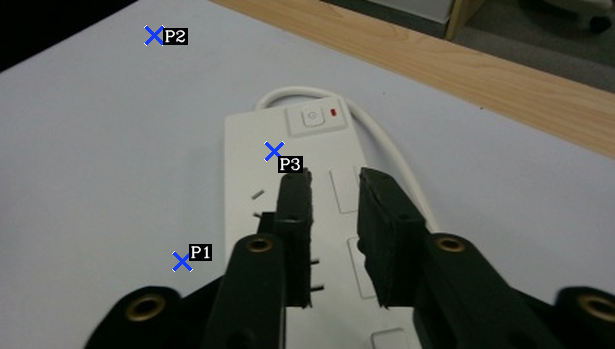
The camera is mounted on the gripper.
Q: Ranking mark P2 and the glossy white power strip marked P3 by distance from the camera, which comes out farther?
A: mark P2
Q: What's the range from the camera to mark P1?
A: 18.9cm
